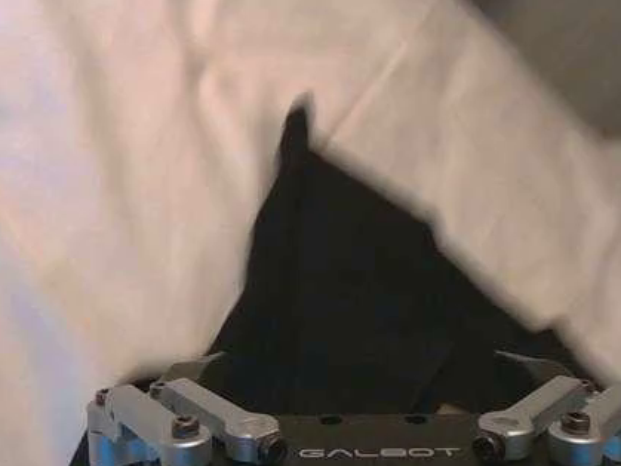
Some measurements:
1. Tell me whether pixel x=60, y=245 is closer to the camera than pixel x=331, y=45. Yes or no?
Yes.
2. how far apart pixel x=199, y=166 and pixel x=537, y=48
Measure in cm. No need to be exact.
About 343 cm.
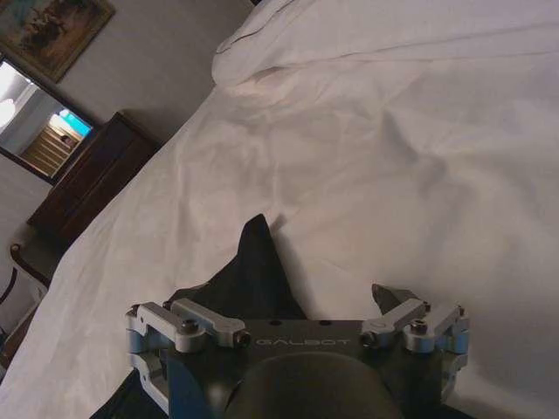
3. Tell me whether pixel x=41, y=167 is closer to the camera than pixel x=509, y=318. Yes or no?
No.
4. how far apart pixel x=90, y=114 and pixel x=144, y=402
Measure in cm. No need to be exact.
About 326 cm.
